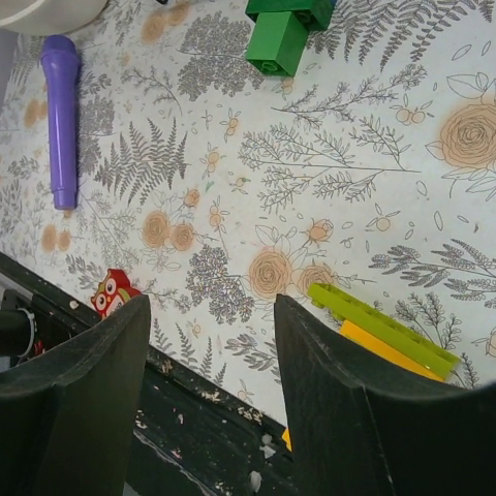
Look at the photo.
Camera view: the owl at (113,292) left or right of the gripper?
Left, as far as I can tell.
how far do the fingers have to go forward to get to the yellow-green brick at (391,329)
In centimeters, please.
About 4.1 centimeters.
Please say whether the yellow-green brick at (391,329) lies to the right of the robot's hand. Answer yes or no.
Yes
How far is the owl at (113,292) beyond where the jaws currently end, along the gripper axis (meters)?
0.162 meters along the approach axis.
